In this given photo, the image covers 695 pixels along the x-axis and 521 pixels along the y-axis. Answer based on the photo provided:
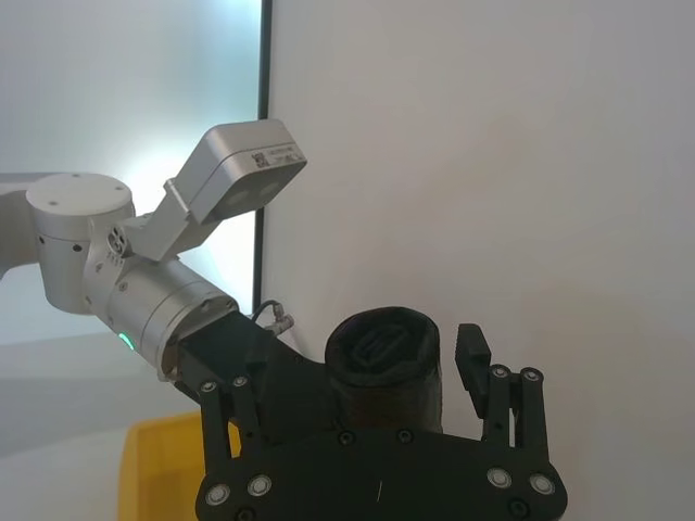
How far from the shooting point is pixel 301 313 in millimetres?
749

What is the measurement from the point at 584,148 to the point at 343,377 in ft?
0.769

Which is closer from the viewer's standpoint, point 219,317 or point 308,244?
point 219,317

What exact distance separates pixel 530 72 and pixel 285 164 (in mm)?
234

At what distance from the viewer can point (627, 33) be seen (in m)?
0.254

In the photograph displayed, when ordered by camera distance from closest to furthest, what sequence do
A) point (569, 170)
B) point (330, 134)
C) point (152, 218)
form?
point (152, 218)
point (569, 170)
point (330, 134)

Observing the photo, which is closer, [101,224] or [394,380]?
[394,380]

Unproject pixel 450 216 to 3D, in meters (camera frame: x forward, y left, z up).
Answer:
(0.398, -0.094, 0.041)

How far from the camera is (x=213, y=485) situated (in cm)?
10.2

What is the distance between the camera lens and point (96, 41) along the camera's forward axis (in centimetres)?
68.6

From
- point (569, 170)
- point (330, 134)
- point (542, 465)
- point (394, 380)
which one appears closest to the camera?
point (542, 465)

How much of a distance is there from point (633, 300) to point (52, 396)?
68.8cm

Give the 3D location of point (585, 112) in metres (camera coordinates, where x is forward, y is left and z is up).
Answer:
(0.279, -0.156, 0.098)

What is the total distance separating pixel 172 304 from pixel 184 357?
0.030 meters

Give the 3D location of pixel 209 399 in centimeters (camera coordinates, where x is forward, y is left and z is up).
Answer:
(14.0, 4.6, -4.6)

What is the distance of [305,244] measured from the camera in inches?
27.76

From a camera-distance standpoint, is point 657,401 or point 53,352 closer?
point 657,401

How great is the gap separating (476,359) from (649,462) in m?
0.193

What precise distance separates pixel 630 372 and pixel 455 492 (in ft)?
0.731

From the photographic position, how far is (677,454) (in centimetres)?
24.3

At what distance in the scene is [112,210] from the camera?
0.260m

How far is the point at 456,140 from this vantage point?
384mm

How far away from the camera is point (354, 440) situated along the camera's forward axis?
0.376 feet
